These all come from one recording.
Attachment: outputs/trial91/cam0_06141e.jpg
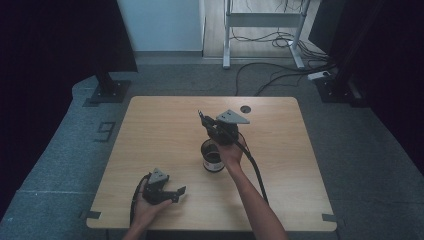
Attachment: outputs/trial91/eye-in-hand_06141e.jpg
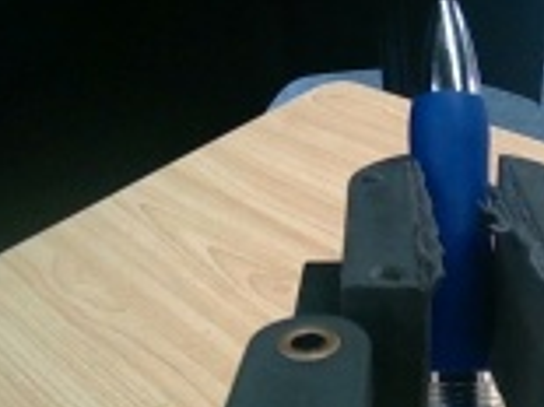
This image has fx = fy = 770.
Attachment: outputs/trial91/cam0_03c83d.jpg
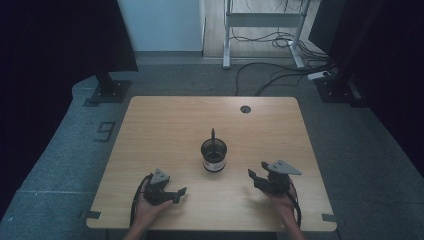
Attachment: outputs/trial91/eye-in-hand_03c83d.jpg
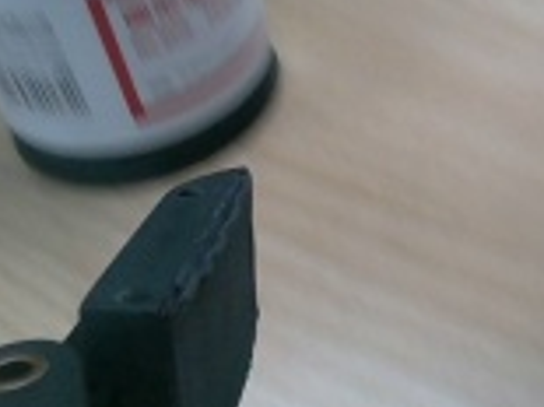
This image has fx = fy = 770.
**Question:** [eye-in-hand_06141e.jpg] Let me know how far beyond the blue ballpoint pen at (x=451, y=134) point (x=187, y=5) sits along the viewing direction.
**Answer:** Point (x=187, y=5) is farther by 116.7 centimetres.

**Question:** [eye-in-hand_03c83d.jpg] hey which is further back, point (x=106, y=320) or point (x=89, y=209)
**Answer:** Point (x=89, y=209), I'd say.

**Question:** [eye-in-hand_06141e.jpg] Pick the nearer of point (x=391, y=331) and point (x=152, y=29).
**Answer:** The nearer one is point (x=391, y=331).

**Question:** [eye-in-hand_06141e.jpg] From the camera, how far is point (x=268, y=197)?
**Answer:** Roughly 48.7 centimetres from the viewpoint.

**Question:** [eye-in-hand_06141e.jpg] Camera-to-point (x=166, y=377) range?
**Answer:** Somewhere near 37.3 centimetres.

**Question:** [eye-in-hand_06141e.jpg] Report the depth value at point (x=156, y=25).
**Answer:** Maybe 124.2 centimetres.

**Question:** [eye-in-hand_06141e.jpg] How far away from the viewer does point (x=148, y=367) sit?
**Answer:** Maybe 38.1 centimetres.

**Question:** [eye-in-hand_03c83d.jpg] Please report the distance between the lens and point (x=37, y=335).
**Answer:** 19.3 centimetres or so.

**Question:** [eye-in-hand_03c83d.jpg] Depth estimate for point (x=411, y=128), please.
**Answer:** Close to 21.8 centimetres.

